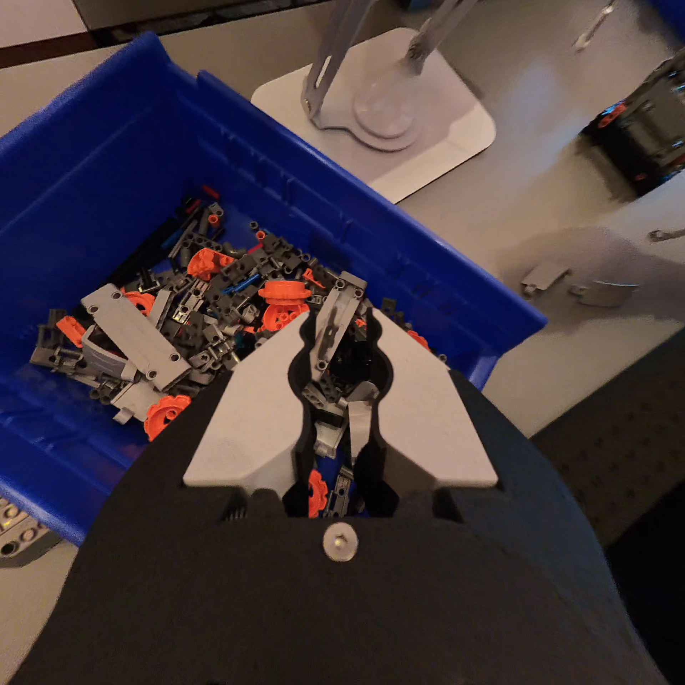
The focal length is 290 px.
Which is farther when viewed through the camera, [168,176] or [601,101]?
[601,101]

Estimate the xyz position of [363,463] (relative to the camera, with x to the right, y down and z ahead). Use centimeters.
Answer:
(1.6, 9.2, 21.9)

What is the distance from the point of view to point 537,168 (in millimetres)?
322

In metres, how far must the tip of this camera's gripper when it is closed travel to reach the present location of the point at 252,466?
0.099

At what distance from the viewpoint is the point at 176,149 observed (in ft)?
0.685

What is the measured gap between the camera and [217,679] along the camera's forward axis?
0.036 meters

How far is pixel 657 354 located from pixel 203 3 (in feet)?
1.898

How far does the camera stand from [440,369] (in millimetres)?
94

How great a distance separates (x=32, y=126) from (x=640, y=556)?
0.533 m

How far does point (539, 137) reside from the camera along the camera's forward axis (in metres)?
0.331

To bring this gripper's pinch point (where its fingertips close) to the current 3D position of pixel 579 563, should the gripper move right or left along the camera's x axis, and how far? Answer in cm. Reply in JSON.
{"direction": "right", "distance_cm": 4.1}

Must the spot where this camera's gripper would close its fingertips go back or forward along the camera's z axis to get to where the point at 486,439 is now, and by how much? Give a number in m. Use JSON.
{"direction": "back", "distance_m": 0.080}

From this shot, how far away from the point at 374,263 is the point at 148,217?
17.7 centimetres

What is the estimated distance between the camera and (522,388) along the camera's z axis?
0.271m

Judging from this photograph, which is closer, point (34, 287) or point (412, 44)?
point (34, 287)

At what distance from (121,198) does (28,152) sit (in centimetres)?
5.2

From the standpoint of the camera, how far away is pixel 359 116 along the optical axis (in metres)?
0.281

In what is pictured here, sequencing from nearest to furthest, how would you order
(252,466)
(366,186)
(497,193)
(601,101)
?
1. (252,466)
2. (366,186)
3. (497,193)
4. (601,101)

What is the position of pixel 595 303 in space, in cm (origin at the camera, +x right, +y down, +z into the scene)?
(26.2, -4.0, 29.7)

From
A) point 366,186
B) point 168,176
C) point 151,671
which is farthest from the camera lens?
point 168,176

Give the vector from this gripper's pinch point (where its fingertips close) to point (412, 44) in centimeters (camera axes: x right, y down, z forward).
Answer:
(7.1, -28.7, 14.0)

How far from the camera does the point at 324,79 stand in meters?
0.226

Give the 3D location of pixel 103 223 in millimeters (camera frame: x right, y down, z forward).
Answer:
(-162, -81, 194)

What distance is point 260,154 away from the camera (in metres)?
0.184

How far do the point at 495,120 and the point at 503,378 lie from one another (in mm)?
291

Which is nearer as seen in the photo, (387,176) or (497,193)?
(387,176)

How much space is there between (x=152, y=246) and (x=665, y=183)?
56.9cm
